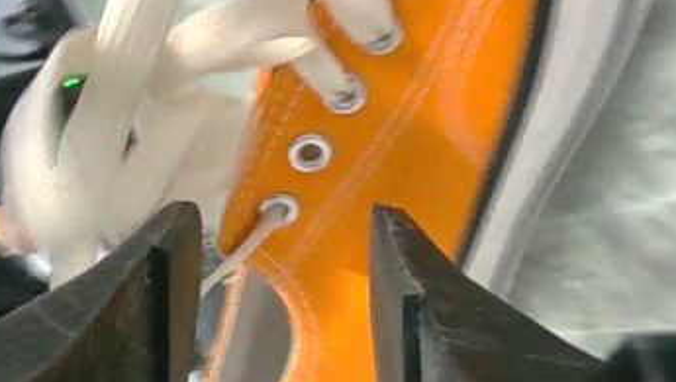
Prompt: Distance from camera: which is greater, the point at (241, 104) or the point at (169, 375)?
Response: The point at (241, 104) is farther.

Prompt: which one is more distant the point at (547, 204) or the point at (245, 32)
Response: That would be the point at (547, 204).

Prompt: does the camera sit more than 90 mm from the point at (481, 120)
True or false?
Response: true

Prompt: Now determine: the point at (173, 67) or the point at (46, 44), which is farther from the camera?
Response: The point at (46, 44) is the more distant one.

Prompt: What is the true 3D distance from the point at (245, 32) to the point at (241, 104)?
Response: Approximately 23 mm.

